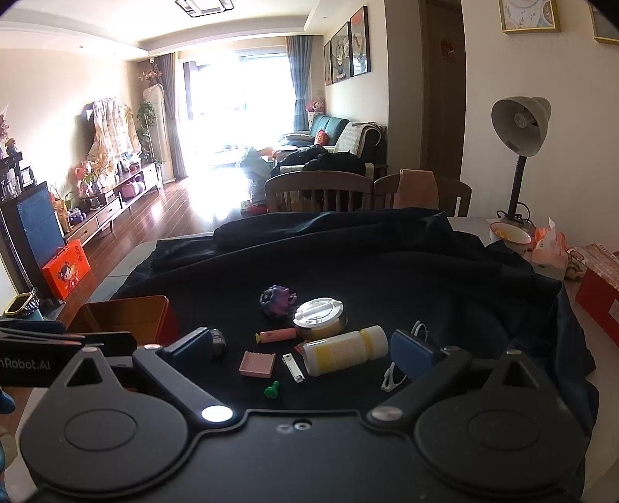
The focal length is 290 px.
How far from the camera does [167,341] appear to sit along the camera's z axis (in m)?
0.371

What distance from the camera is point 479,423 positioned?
47 mm

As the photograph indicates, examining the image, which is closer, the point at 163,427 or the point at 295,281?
the point at 163,427

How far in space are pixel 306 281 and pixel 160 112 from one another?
4.639 m

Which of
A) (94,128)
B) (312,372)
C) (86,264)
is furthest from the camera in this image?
(94,128)

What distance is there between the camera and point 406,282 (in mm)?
512

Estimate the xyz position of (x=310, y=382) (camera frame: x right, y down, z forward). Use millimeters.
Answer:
(7, 149, 345)

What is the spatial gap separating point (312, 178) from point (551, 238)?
923 mm

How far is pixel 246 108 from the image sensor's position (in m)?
4.266

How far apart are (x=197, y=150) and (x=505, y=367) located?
16.817ft

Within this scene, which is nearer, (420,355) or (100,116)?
(420,355)

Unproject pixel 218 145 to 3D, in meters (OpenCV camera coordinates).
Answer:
(-1.447, -2.027, 4.452)

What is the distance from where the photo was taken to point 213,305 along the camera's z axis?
0.488m

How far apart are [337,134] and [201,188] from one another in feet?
7.257

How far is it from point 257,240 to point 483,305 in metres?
0.477

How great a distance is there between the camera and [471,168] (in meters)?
1.103

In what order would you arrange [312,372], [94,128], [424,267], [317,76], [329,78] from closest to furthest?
[312,372] < [424,267] < [94,128] < [329,78] < [317,76]

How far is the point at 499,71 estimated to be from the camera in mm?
740

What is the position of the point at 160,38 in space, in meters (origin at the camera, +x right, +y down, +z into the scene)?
(-2.213, -3.493, 2.993)

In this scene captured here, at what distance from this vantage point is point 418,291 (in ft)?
1.608

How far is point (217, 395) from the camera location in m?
0.328

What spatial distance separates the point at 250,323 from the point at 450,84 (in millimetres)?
2446

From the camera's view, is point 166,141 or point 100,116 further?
point 166,141
